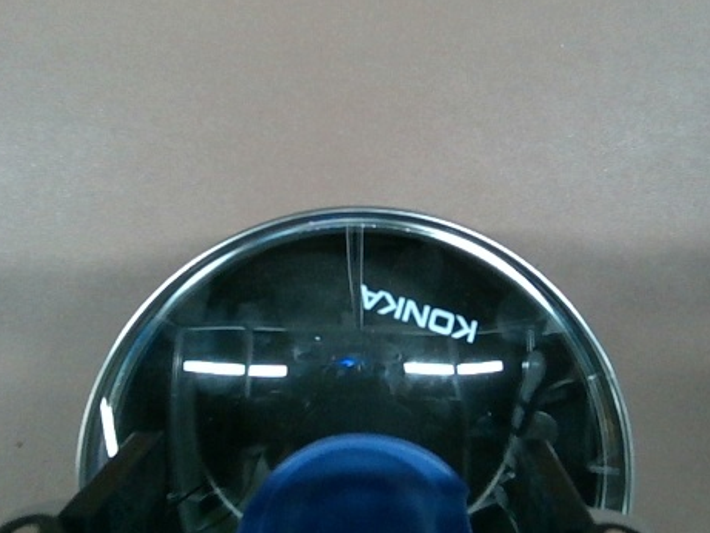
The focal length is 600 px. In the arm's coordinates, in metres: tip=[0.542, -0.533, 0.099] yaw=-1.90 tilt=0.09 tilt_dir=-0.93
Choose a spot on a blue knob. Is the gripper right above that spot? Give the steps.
Blue knob: pixel (359, 526)
Spot straight below the gripper: (341, 472)
Gap right in the image: about 0.005 m
Gap up in the image: about -0.003 m
Image right, in the arm's axes = (cos(yaw), sin(yaw)) = (cos(-1.90), sin(-1.90)) = (-0.323, -0.946)
Image up, in the arm's axes = (-sin(yaw), cos(yaw)) = (0.946, -0.323)
Move = gap right * image right + gap up * image up = 0.005 * (-0.323, -0.946) + (-0.003) * (0.946, -0.323) = (-0.004, -0.004) m
New position = tip + move = (0.542, -0.533) + (-0.004, -0.004) = (0.538, -0.537) m
Length of the move = sqrt((-0.004)^2 + (-0.004)^2) = 0.006 m
Lined up (within 0.02 m)? 0.006 < 0.02, so yes
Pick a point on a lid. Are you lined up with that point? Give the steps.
Lid: pixel (324, 324)
Spot straight below the gripper: (341, 472)
Gap right in the image: about -0.004 m
Gap up in the image: about 0.038 m
Image right, in the arm's axes = (cos(yaw), sin(yaw)) = (cos(-1.90), sin(-1.90)) = (-0.323, -0.946)
Image up, in the arm's axes = (-sin(yaw), cos(yaw)) = (0.946, -0.323)
Move = gap right * image right + gap up * image up = -0.004 * (-0.323, -0.946) + 0.038 * (0.946, -0.323) = (0.037, -0.008) m
New position = tip + move = (0.542, -0.533) + (0.037, -0.008) = (0.579, -0.541) m
Length of the move = sqrt(0.037^2 + (-0.008)^2) = 0.038 m
Lined up (within 0.02 m)? 0.038 >= 0.02, so no
